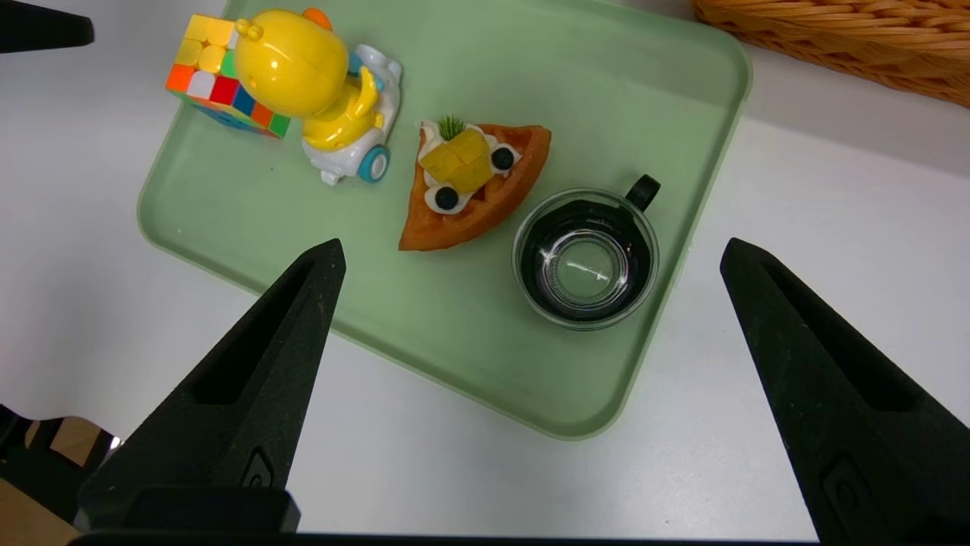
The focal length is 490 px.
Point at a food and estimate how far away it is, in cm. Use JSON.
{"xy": [480, 164], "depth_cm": 27.4}
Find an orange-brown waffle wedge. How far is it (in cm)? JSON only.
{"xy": [436, 232], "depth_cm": 29.6}
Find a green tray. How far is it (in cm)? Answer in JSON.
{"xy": [624, 76], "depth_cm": 32.1}
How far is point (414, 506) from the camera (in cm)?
31.1
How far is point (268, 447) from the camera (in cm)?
7.8
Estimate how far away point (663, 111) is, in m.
0.312
